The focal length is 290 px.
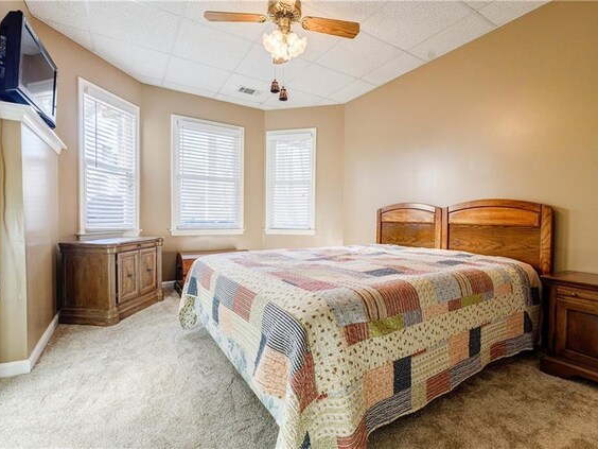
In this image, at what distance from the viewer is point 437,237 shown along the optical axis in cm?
317

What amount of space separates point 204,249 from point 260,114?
2.36m

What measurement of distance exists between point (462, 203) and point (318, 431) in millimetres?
2605

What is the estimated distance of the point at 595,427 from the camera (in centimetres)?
148

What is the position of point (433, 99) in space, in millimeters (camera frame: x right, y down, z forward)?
(1484, -1385, 3288)

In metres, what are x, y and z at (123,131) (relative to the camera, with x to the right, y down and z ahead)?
(-2.20, -1.17, 3.65)

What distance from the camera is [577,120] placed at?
2.25 m

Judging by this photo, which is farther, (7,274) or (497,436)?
(7,274)

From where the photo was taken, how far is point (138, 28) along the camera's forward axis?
2.72 meters

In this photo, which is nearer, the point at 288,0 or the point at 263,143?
the point at 288,0

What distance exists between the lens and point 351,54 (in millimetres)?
3178

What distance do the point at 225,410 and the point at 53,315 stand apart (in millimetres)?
2099

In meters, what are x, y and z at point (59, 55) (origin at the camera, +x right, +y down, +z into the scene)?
(-2.31, -1.63, 2.80)

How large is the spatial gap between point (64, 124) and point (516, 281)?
4.13 meters

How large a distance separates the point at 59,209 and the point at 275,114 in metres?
3.24

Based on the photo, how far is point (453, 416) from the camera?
1.53 m

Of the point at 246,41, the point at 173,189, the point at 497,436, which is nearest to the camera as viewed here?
the point at 497,436

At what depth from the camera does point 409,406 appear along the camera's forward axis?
1.42m

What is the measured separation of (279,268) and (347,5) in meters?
2.21

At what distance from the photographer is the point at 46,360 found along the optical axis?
2.05m

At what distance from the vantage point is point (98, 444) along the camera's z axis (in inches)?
51.6

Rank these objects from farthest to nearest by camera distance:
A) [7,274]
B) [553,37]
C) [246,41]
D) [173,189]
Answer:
[173,189], [246,41], [553,37], [7,274]
